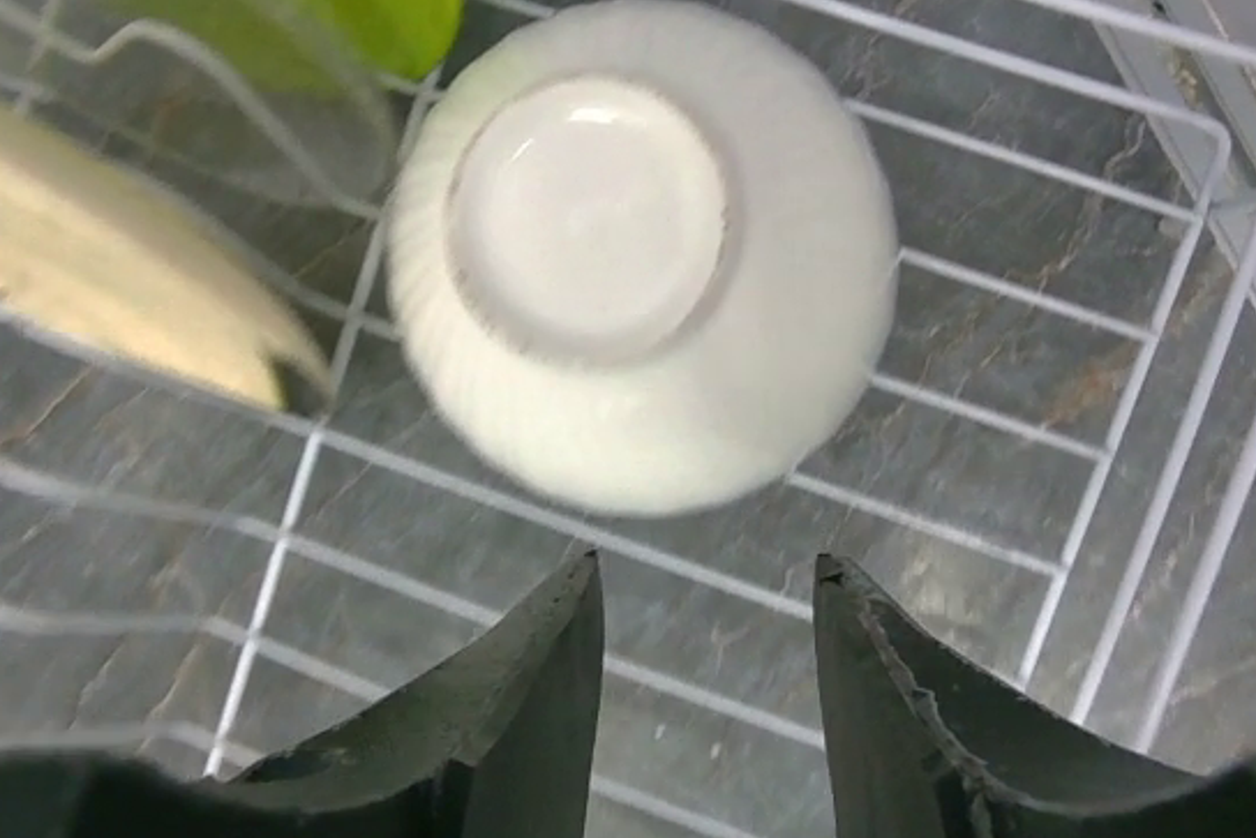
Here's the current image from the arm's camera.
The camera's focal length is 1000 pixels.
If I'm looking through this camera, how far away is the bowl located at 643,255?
0.182 m

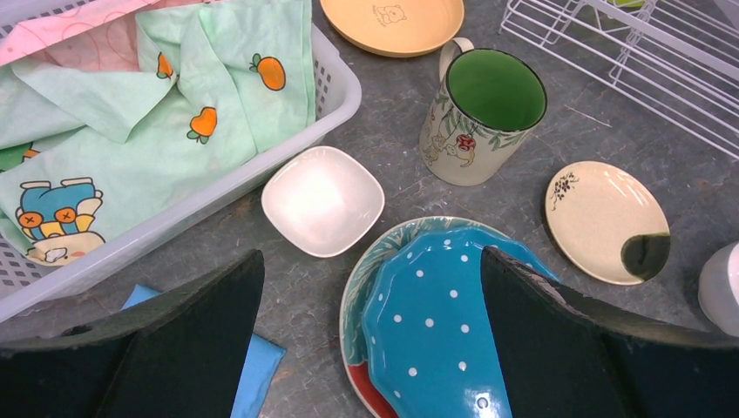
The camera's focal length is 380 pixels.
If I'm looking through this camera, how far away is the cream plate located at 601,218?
0.442 m

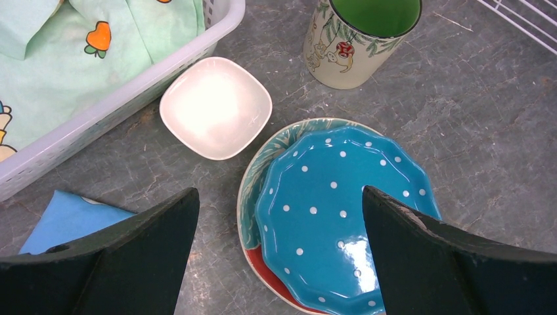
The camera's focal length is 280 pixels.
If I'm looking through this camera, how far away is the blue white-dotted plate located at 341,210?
0.309 m

